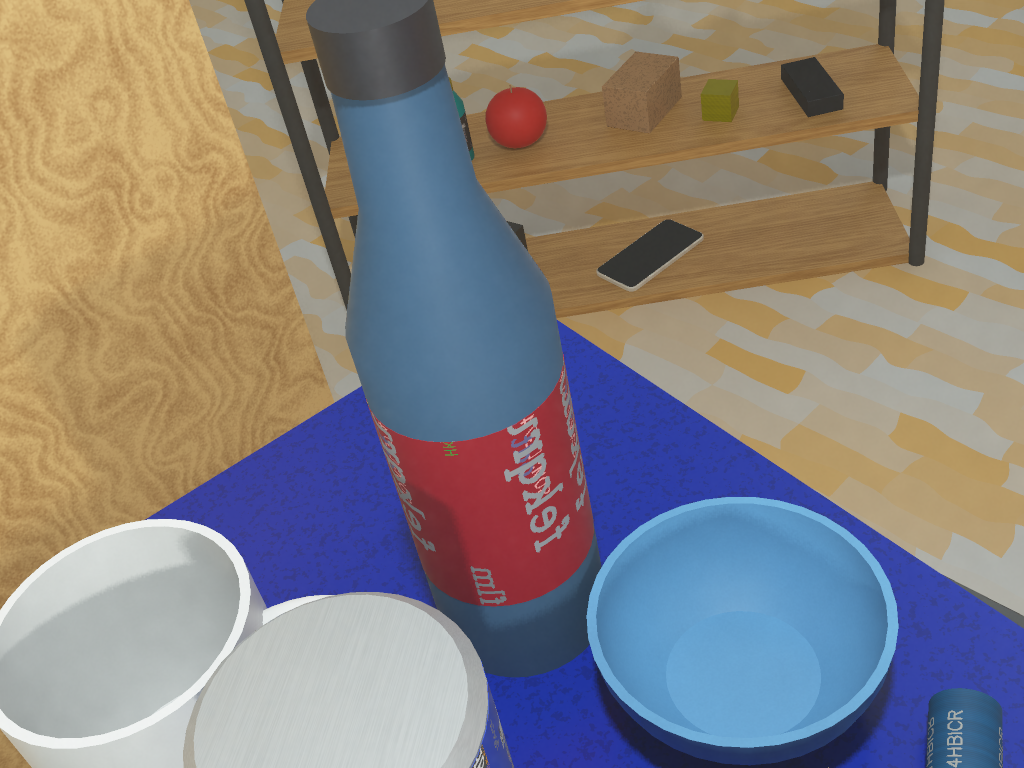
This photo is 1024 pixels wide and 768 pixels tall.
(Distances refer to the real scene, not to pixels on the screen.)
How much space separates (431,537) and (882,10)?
1453 millimetres

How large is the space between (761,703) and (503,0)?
118.5 cm

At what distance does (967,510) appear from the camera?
133.8cm

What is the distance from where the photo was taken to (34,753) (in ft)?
1.06

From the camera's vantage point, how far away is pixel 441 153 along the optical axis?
0.970ft

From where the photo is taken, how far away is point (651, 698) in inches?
15.18

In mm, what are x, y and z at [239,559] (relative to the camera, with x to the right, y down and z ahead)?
(-80, 52, 355)

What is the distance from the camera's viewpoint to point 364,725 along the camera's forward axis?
278 millimetres

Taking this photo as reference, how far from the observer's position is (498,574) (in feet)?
1.23

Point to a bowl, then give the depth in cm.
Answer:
(742, 629), 40.6 cm

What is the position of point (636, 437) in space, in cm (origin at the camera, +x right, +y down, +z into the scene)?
(5.0, 2.2, 48.7)

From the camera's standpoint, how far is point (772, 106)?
5.172 ft

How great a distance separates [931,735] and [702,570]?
0.09 m

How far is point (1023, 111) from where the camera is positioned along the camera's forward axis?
189.6cm

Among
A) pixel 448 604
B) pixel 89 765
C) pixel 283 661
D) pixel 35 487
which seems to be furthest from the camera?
pixel 35 487

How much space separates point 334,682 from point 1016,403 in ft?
4.35

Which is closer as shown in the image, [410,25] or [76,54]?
[410,25]

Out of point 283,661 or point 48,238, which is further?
point 48,238
